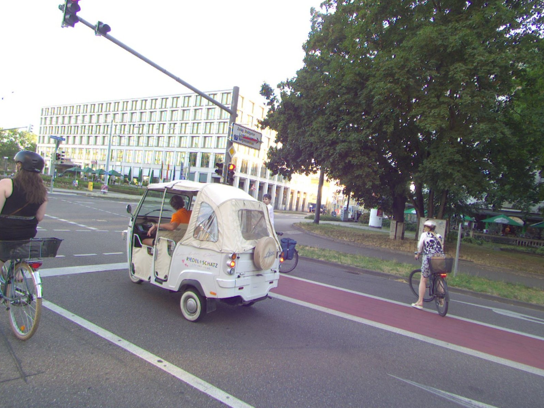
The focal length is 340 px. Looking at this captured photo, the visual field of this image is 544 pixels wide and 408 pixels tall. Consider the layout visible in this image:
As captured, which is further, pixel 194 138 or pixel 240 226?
pixel 194 138

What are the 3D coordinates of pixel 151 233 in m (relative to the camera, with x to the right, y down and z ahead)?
(-1.73, 0.40, 4.84)

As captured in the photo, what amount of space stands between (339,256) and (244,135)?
6.51 metres

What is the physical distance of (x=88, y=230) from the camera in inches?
472

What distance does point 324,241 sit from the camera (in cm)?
1710

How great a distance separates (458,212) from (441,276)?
101 ft

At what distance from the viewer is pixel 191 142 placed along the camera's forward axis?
247 ft

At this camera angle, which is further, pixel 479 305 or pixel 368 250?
pixel 368 250

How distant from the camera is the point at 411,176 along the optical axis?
1297 cm

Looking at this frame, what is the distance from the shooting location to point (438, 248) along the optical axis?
6.39m

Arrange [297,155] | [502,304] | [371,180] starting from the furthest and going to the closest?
[297,155], [371,180], [502,304]

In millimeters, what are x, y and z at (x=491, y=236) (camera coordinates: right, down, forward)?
(23516, 3367, 35282)

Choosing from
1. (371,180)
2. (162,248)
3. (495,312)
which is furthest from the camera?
(371,180)

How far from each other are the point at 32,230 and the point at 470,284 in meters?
10.4

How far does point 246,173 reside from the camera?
75.0 metres

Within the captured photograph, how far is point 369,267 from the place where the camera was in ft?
34.6

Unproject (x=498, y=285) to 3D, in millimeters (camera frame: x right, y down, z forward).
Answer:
(6947, 2405, 10084)

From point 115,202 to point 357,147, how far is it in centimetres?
2076

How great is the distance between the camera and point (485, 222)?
130 ft

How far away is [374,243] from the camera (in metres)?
17.2

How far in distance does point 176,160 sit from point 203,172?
9.12 m

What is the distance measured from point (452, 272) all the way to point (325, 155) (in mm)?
9417

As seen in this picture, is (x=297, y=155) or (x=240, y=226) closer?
(x=240, y=226)
